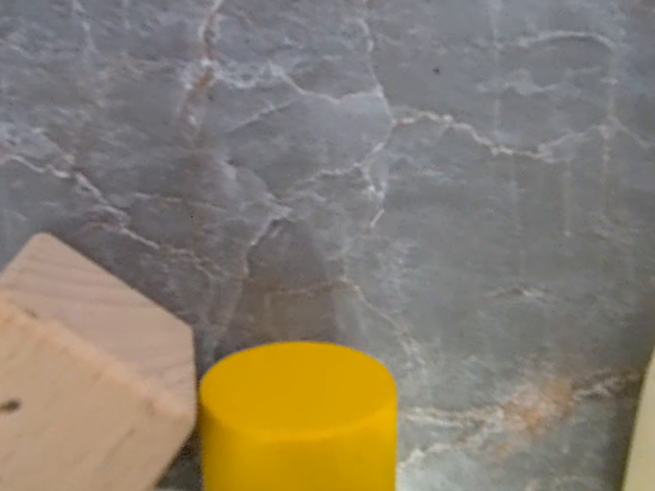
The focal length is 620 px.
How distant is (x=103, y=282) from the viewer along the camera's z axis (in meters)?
0.092

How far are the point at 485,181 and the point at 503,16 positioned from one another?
2.6 cm

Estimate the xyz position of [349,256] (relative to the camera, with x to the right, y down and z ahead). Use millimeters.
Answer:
(4, 2, 108)

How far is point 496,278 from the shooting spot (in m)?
0.116

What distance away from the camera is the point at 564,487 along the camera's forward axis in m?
0.130

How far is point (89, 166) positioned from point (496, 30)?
7.1cm

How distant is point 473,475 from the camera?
12.4 centimetres

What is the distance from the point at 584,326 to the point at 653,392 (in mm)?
15

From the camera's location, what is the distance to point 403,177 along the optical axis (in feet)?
0.351

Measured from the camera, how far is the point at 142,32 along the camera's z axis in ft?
0.301

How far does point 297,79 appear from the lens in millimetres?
99

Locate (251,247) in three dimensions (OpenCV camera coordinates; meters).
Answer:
(-0.013, 0.000, 0.103)

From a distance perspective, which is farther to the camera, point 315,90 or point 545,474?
point 545,474

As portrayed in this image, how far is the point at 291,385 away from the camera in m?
0.088

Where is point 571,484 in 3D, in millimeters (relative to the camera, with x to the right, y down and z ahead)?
(48, 44, 130)

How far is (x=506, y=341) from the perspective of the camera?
119 millimetres

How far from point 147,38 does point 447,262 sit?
0.062 m

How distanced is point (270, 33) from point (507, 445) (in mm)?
85

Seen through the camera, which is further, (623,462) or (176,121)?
(623,462)

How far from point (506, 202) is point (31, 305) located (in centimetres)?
8.0
